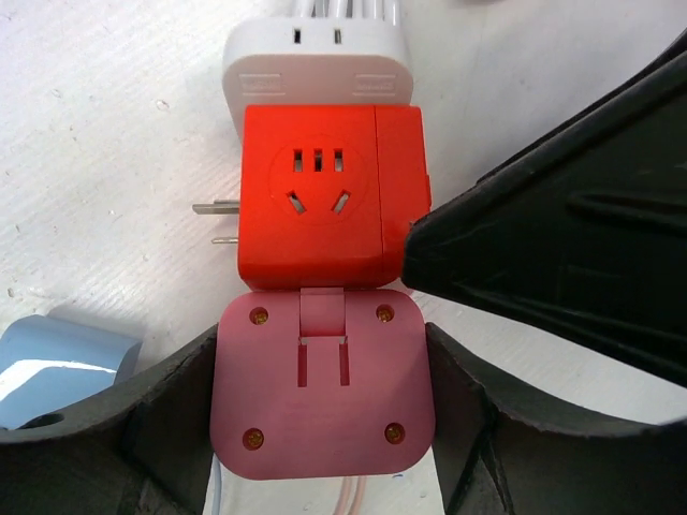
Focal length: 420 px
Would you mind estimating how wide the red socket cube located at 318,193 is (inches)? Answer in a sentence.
The physical width of the red socket cube located at 318,193 comes out to 2.2 in.
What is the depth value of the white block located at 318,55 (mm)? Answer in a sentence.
The estimated depth of the white block located at 318,55 from the camera is 119 mm.
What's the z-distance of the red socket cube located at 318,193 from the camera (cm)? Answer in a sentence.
Along the camera's viewing axis, the red socket cube located at 318,193 is 12.6 cm out.
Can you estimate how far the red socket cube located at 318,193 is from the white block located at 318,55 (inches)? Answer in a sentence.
distance from the white block located at 318,55 to the red socket cube located at 318,193 is roughly 1.5 in
